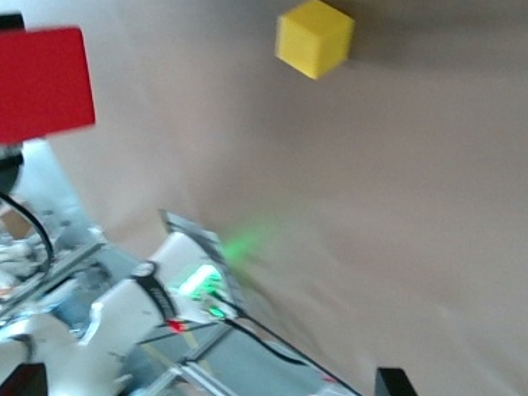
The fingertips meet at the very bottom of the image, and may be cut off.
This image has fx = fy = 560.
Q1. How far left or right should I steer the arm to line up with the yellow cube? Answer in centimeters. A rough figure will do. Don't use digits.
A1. right: seven centimetres

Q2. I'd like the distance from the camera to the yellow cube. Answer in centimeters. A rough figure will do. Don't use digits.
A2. fifty-one centimetres

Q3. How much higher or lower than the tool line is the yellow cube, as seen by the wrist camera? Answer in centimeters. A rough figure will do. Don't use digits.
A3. up: fourteen centimetres

